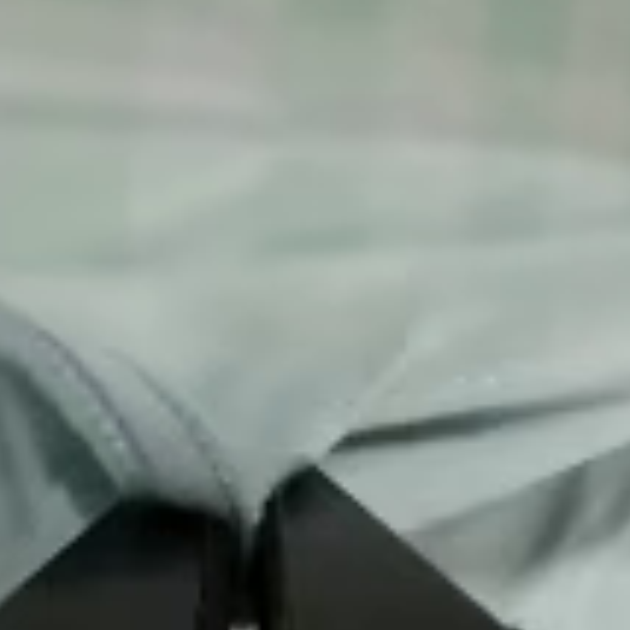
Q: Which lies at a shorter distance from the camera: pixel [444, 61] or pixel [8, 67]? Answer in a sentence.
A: Pixel [8, 67] sits closer.
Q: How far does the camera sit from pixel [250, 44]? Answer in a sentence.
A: Its depth is about 32.1 cm.
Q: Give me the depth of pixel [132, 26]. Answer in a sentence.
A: It's about 29.7 cm away.
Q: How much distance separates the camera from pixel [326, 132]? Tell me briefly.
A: 34.3 cm.
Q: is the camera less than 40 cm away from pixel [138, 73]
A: yes
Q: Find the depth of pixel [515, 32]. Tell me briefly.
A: Around 38.4 cm.
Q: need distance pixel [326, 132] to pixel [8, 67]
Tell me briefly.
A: Straight line: 9.1 cm.
